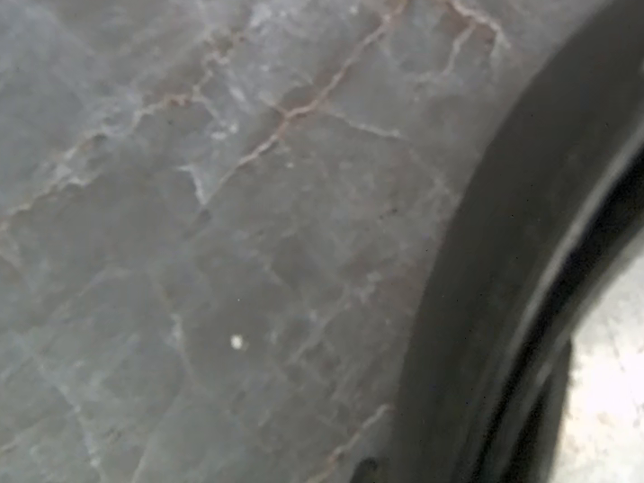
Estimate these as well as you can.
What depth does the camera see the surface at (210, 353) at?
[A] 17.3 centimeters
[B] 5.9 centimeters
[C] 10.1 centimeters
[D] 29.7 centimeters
C

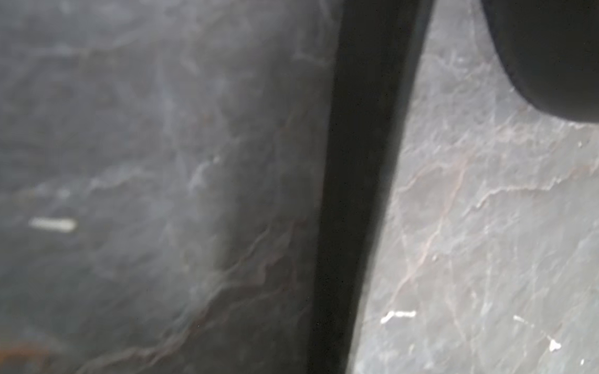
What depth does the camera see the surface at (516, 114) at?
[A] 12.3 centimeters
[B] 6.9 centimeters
A

